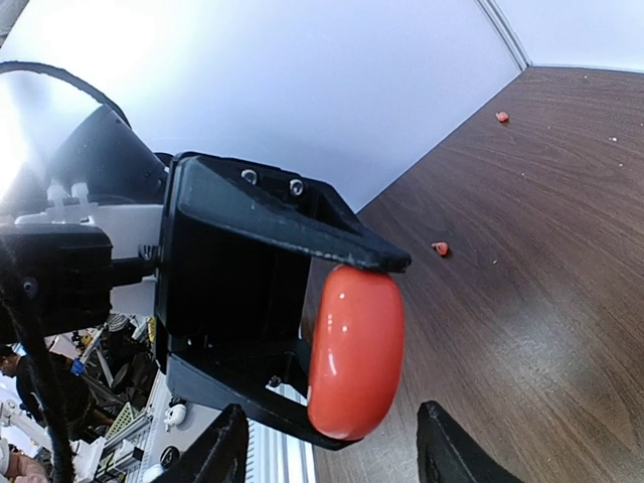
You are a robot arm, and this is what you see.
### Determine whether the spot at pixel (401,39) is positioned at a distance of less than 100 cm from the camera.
Yes.

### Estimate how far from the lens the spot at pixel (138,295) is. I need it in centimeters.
Depth: 13 cm.

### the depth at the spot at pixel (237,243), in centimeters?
That's 14 cm.

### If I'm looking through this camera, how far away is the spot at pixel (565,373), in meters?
Looks like 0.21 m.

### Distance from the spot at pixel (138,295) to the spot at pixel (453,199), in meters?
roughly 0.47 m

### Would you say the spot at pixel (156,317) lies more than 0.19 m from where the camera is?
No.

